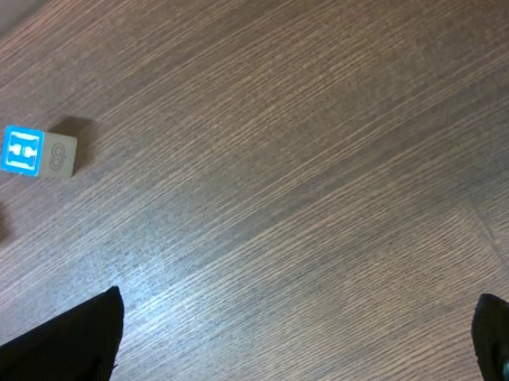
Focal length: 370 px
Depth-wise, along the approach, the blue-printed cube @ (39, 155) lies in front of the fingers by 15.1 cm.
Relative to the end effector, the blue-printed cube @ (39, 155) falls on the left.
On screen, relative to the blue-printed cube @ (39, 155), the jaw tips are lower.
